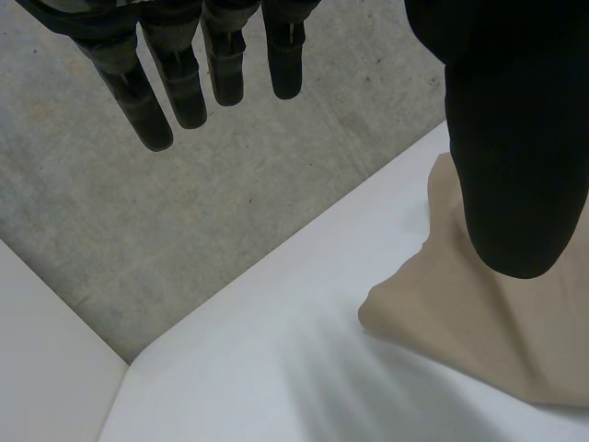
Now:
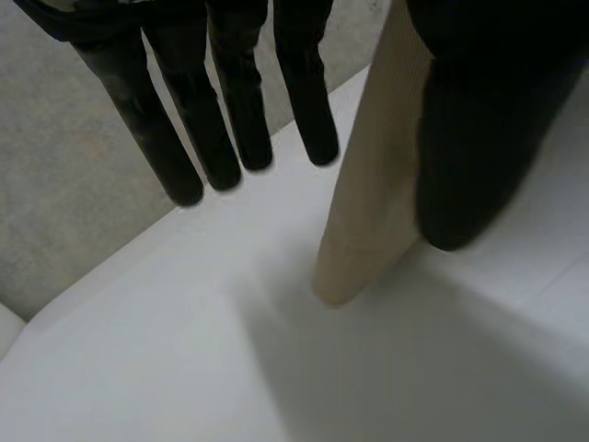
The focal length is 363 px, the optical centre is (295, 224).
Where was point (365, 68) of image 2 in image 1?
[429, 133]
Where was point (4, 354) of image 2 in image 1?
[116, 393]
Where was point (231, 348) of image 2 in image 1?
[350, 412]
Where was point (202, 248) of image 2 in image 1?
[297, 312]
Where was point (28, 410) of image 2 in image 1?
out of view
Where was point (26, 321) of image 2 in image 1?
[128, 365]
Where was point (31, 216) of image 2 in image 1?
[137, 272]
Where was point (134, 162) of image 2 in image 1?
[222, 225]
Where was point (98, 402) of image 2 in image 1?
out of view
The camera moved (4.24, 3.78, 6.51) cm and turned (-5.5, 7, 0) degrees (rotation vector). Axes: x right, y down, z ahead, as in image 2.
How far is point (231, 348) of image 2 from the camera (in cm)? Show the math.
In image 1: (350, 412)
Lens distortion: small
Corrected for the turn = (350, 412) rotated by (5.5, -7, 0) degrees = (304, 368)
Disparity in x = 304 - 231 = 73 px
Pixels from centre = 304 - 295 = 9 px
Depth = (focal length × move right - pixels from centre × move ahead) / disparity = (363 × 4.24 - 9 × 6.51) / 73 = (1539.12 - 58.59) / 73 = 1480.53 / 73 = 20.3 cm
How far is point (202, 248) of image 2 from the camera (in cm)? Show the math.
In image 1: (297, 312)
Lens distortion: small
Corrected for the turn = (297, 312) rotated by (5.5, -7, 0) degrees = (253, 276)
Disparity in x = 253 - 202 = 51 px
Pixels from centre = 253 - 295 = -42 px
Depth = (focal length × move right - pixels from centre × move ahead) / disparity = (363 × 4.24 - (-42) × 6.51) / 51 = (1539.12 - (-273.42)) / 51 = 1812.54 / 51 = 35.5 cm
